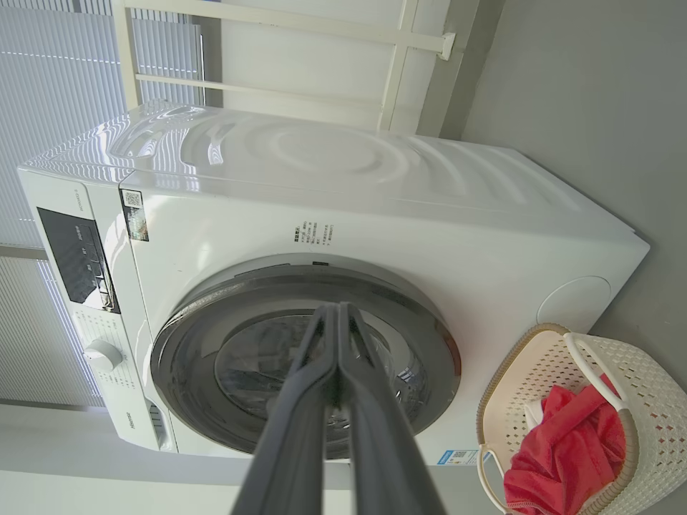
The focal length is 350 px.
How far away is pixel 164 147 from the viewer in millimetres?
477

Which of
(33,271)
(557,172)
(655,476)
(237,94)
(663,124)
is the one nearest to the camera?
(655,476)

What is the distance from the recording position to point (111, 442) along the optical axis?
1.730m

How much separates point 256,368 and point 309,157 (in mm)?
348

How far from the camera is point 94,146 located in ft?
1.469

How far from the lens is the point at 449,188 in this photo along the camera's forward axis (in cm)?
49.4

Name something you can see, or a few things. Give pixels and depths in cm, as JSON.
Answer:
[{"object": "basket", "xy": [663, 423], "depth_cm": 34.3}, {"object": "clothes", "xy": [565, 450], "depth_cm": 40.3}]

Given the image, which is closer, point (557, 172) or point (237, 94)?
point (557, 172)

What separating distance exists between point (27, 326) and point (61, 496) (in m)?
0.818

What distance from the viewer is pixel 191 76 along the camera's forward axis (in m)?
1.053

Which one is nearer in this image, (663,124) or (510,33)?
(663,124)

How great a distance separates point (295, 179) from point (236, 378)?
1.106ft

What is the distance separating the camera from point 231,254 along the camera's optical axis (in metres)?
0.434

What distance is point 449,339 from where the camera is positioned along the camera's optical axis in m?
0.465

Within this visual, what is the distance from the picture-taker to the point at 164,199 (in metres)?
0.390

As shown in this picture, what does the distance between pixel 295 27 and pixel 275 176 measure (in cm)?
73.6

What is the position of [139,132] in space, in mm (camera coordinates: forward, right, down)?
(516, -313, -192)

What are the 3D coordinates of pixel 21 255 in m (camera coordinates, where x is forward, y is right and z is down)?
(1.308, -1.295, -0.007)
